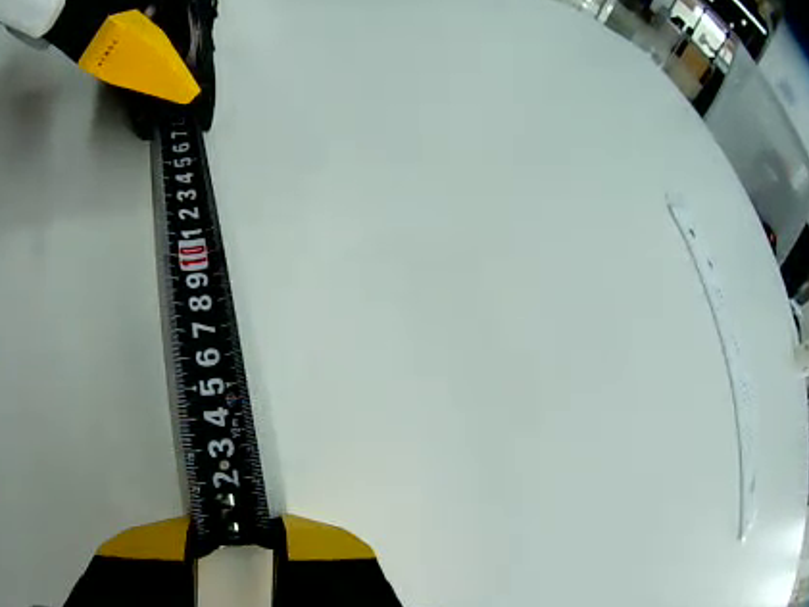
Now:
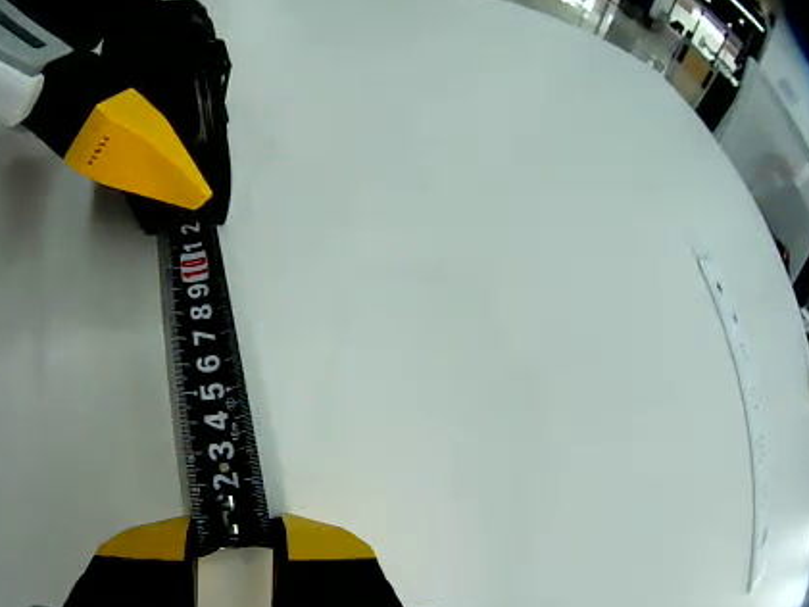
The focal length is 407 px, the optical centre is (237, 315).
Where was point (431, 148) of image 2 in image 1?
[404, 86]
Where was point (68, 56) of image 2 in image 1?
out of view
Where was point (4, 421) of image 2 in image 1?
[2, 306]
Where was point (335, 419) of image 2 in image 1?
[312, 294]
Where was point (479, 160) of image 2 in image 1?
[450, 98]
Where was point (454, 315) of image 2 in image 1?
[423, 216]
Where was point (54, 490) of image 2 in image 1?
[45, 365]
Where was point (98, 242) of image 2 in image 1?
[100, 153]
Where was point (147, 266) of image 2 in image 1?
[143, 169]
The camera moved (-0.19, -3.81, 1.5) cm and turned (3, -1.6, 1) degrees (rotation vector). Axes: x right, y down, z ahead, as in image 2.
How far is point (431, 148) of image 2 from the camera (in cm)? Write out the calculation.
Same point in image 1: (404, 86)
Lens distortion: too large to triangulate
Estimated depth ≈ 19.0 cm
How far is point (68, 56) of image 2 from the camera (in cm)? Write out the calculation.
Same point in image 1: out of view, so can't triangulate
Estimated depth ≈ 11.0 cm
